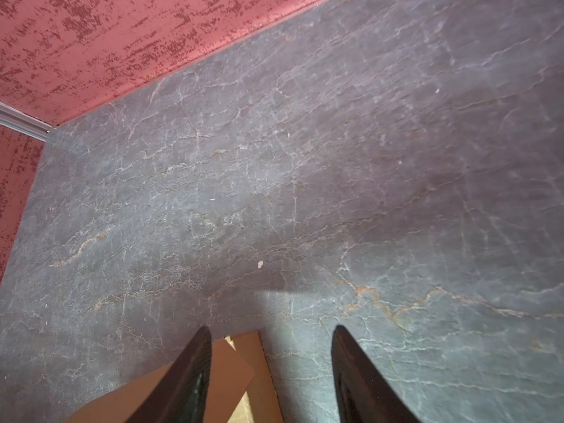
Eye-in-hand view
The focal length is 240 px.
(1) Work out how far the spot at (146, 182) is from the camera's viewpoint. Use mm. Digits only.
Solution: 344
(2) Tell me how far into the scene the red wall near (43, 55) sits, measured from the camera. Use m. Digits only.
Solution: 0.385
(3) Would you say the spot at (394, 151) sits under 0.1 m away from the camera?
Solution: no
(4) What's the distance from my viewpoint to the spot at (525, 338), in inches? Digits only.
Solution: 6.0
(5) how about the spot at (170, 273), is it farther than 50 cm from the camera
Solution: no
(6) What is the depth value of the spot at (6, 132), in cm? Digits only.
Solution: 54.6
